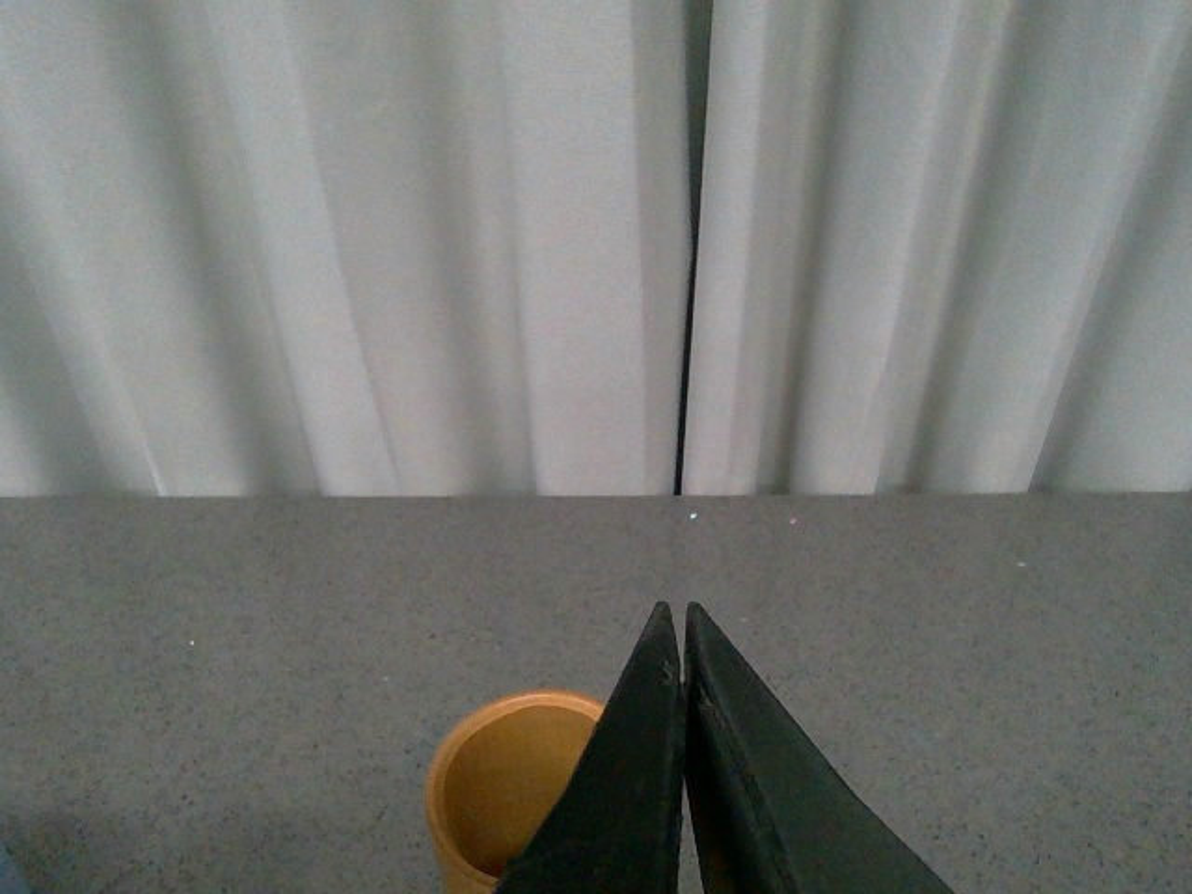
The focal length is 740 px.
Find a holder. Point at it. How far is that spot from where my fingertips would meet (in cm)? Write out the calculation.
Where the fingertips would meet: pixel (655, 623), depth ≈ 10.0 cm
Holder: pixel (501, 794), depth ≈ 29.6 cm
Ahead = object depth - fingertip depth = 29.6 - 10.0 = 19.6 cm
Right of the fingertips ≈ -4.6 cm
Down from the fingertips ≈ 11.3 cm
Total distance = √(ahead² + right² + down²) = √(19.6² + (-4.6)² + 11.3²) = 23.1 cm
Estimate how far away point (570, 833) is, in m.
0.062
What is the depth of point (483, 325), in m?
0.618
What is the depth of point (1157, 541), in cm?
59.0
